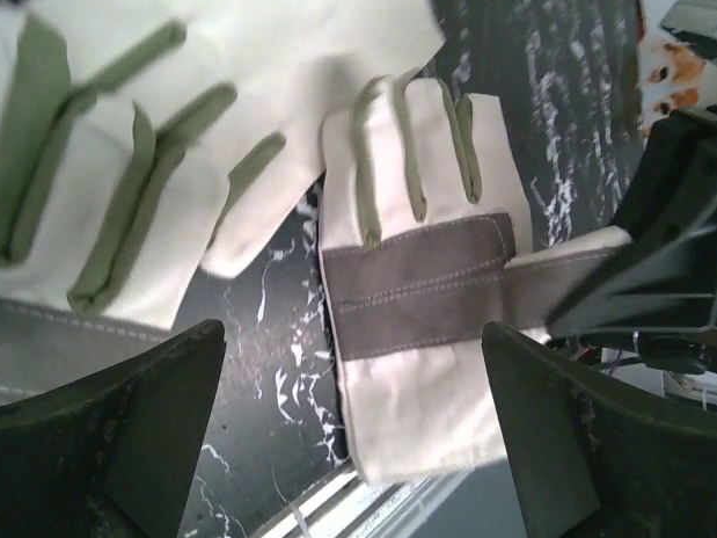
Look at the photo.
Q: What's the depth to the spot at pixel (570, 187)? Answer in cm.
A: Roughly 49.2 centimetres from the viewpoint.
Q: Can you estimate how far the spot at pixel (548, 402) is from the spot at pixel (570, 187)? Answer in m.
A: I get 0.452 metres.
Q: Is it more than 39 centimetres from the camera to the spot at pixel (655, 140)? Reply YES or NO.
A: NO
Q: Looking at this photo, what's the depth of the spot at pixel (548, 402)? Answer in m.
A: Roughly 0.098 metres from the viewpoint.
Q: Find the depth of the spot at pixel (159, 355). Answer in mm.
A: Around 107 millimetres.
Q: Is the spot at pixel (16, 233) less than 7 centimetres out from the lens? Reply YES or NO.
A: NO
